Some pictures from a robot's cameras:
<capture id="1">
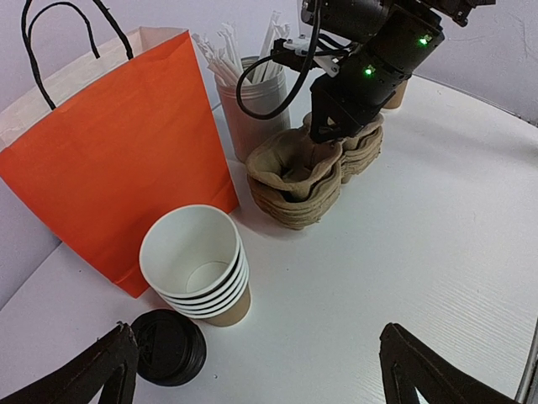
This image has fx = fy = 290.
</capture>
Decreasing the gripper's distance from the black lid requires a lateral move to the left.
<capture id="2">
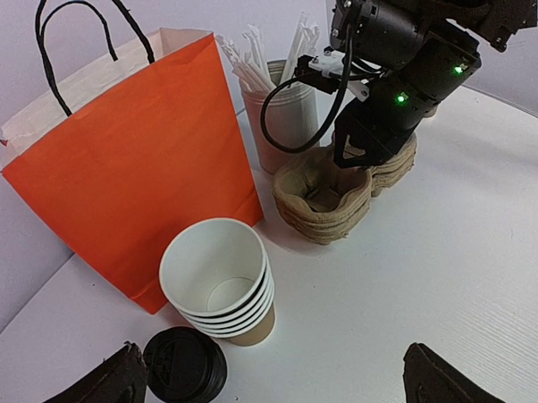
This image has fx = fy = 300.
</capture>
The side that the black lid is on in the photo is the left.
